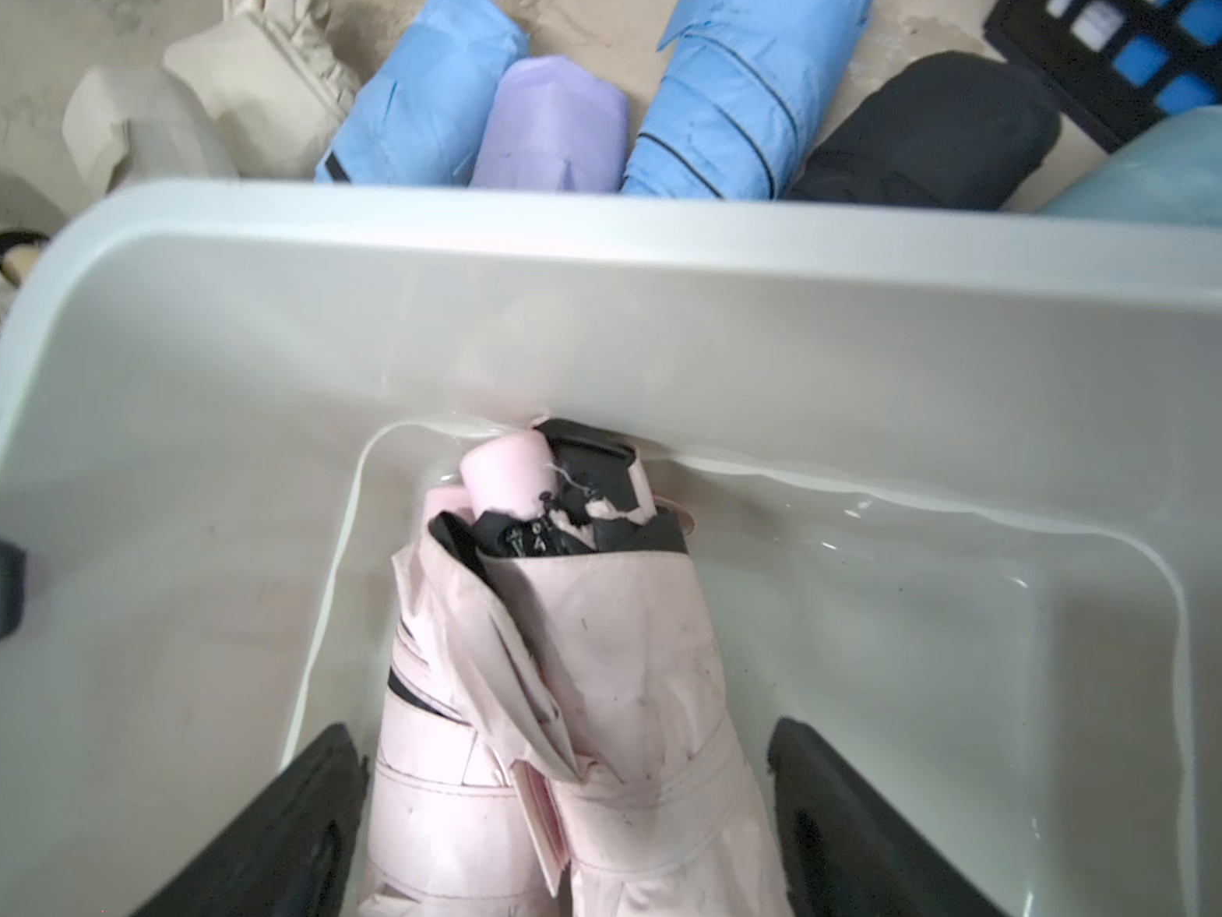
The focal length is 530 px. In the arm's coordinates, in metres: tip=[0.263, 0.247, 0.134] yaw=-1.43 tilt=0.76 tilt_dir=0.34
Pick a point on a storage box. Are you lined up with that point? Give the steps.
Storage box: pixel (1038, 608)
Going straight down, the gripper lands at: (597, 721)
Offset right in the picture ≈ 0.150 m
Offset up in the picture ≈ 0.028 m
Picture right, in the arm's axes = (cos(yaw), sin(yaw)) = (cos(-1.43), sin(-1.43)) = (0.140, -0.990)
Picture up, in the arm's axes = (-sin(yaw), cos(yaw)) = (0.990, 0.140)
Move = offset right * picture right + offset up * picture up = 0.150 * (0.140, -0.990) + 0.028 * (0.990, 0.140) = (0.049, -0.145) m
New position = tip + move = (0.263, 0.247) + (0.049, -0.145) = (0.312, 0.102) m
Length of the move = sqrt(0.049^2 + (-0.145)^2) = 0.153 m
Lined up (within 0.02 m)? 0.153 >= 0.02, so no
